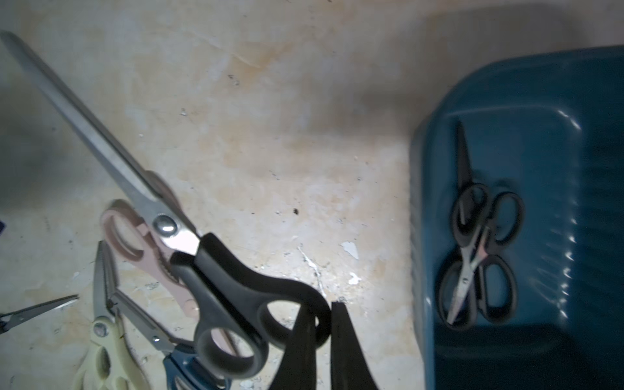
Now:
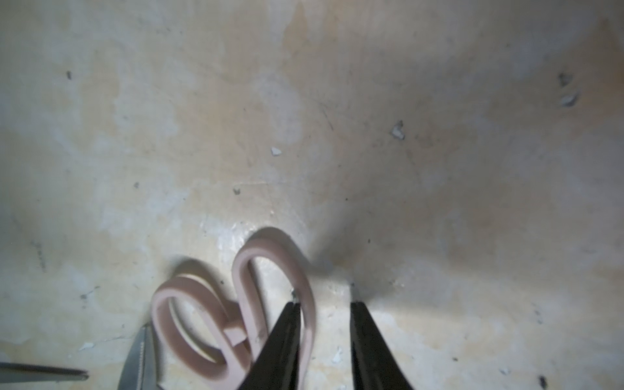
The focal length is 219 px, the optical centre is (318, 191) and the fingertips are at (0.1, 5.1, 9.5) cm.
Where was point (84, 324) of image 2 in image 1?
[73, 259]
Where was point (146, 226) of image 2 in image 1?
[95, 189]
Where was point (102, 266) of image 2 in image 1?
[77, 219]
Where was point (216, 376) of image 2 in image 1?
[138, 259]
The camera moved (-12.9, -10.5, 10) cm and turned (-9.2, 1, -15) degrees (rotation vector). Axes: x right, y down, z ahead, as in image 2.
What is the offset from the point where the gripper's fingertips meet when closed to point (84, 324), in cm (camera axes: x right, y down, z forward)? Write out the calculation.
Same point in image 1: (73, 259)
Lens distortion: small
Corrected for the turn = (73, 259) rotated by (9.2, -1, 15) degrees = (63, 158)
Parallax in y = 158 − 324 = -166 px
Pixels from centre = 158 − 191 = -33 px
Depth = (focal length × move down − pixels from centre × move ahead) / parallax = (219 × (-10.5) − (-33) × 10) / (-166) = (-2299.5 − (-330)) / (-166) = -1969.5 / (-166) = 11.9 cm
Right of the camera ≈ -12.8 cm
Down from the camera ≈ 6.8 cm
Offset = (right, down, depth) − fingertips = (-12.8, 6.8, 11.9) − (0.1, 5.1, 9.5) = (-12.9, 1.7, 2.4) cm
Between the fingers? no
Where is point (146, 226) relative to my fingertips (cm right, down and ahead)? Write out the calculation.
Same point in image 1: (95, 189)
Lens distortion: small
Corrected for the turn = (95, 189) rotated by (9.2, -1, 15) degrees = (92, 92)
Parallax in y = 92 − 226 = -134 px
Pixels from centre = 92 − 191 = -99 px
Depth = (focal length × move down − pixels from centre × move ahead) / parallax = (219 × (-10.5) − (-99) × 10) / (-134) = (-2299.5 − (-990)) / (-134) = -1309.5 / (-134) = 9.8 cm
Right of the camera = (x − centre x) × depth / focal length = (146 − 318) × 9.8 / 219 = -7.7 cm
Down from the camera = (y − centre y) × depth / focal length = (226 − 191) × 9.8 / 219 = 1.6 cm
Offset = (right, down, depth) − fingertips = (-7.7, 1.6, 9.8) − (0.1, 5.1, 9.5) = (-7.8, -3.5, 0.3) cm
Between the fingers? no
